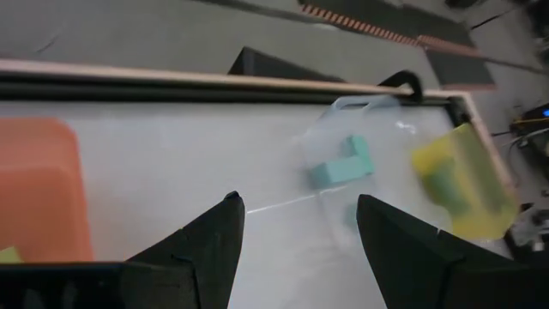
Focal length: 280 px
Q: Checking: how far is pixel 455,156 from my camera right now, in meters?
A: about 0.523 meters
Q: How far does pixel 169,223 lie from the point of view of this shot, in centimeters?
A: about 26.5 centimeters
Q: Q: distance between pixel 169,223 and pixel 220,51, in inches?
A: about 53.1 inches
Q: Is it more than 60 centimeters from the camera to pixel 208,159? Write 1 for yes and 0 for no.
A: 0
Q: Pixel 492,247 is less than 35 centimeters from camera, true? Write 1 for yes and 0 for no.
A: 0
